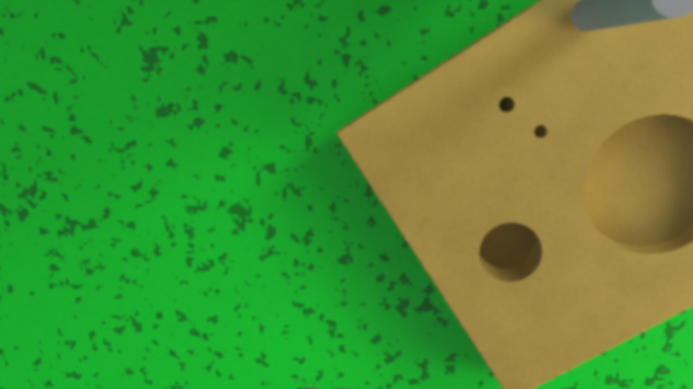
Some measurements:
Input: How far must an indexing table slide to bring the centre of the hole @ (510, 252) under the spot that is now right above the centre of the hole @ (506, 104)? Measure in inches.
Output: 2.0
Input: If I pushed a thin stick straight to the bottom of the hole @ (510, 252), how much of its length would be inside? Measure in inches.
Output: 0.6
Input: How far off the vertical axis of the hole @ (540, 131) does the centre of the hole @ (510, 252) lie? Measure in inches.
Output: 1.6
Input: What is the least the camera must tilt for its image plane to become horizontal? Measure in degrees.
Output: 14
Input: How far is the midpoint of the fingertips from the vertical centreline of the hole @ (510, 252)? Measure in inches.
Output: 1.9
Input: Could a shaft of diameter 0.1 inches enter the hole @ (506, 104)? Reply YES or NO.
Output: YES.
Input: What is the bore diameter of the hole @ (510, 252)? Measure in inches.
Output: 0.8
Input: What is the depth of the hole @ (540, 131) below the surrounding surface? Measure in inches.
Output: 0.2
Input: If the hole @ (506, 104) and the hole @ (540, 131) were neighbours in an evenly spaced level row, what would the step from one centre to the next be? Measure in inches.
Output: 0.6
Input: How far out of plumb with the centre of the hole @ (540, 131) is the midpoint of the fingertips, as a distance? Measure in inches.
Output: 2.6
